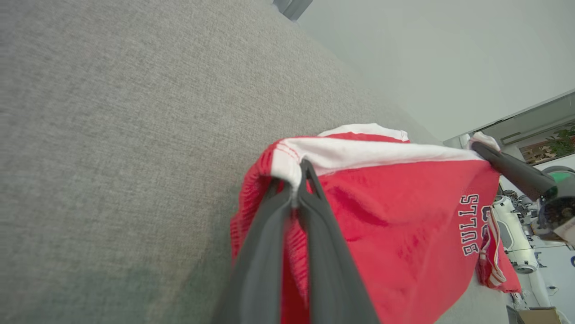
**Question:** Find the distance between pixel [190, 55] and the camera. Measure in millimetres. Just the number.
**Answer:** 156

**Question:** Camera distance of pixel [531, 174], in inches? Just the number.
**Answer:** 8.6

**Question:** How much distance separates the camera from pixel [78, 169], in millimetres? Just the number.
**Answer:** 95

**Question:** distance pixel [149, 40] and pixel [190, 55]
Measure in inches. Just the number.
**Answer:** 1.0

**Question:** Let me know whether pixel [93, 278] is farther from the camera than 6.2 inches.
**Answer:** No

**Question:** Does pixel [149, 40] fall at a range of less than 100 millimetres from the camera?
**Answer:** No

